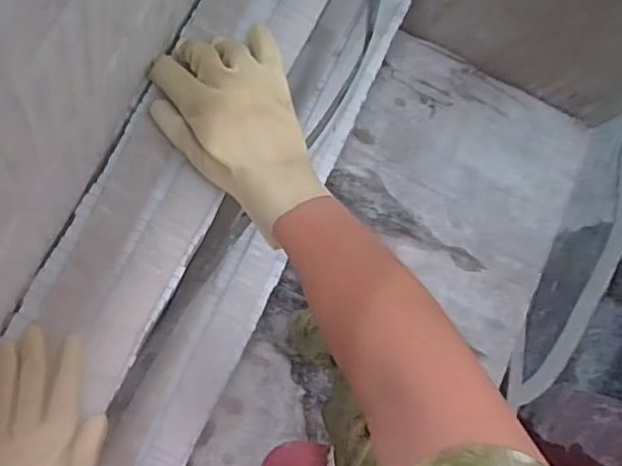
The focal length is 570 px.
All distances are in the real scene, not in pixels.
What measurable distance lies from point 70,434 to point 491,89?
2.859ft

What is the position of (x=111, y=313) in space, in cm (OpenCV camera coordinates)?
(-16.1, 6.5, 43.8)

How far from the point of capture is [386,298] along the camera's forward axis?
313 mm

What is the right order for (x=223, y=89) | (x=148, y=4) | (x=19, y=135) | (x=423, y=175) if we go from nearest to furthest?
(x=19, y=135) < (x=148, y=4) < (x=223, y=89) < (x=423, y=175)

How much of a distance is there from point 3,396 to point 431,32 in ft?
2.756

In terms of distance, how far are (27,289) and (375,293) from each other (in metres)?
0.284

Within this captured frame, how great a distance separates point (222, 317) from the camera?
664 millimetres

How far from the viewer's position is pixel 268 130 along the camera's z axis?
42.8cm

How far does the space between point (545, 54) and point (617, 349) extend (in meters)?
0.655

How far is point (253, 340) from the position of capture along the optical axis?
0.873m

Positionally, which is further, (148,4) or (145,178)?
(145,178)

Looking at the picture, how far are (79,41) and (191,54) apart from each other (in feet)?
0.527

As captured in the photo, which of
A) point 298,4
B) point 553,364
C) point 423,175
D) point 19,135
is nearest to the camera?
point 19,135

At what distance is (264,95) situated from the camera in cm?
44.1

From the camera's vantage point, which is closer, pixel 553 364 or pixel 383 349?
pixel 383 349

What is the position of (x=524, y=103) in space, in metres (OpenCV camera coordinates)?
(0.351, -0.221, 1.020)

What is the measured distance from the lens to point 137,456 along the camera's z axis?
61.0 cm

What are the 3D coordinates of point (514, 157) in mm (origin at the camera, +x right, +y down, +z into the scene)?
(331, -128, 1012)

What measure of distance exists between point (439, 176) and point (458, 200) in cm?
5.1

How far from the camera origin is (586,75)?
3.098ft

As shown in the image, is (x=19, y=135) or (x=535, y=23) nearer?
(x=19, y=135)

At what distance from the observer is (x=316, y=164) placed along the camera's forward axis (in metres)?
0.712

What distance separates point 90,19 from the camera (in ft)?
0.951
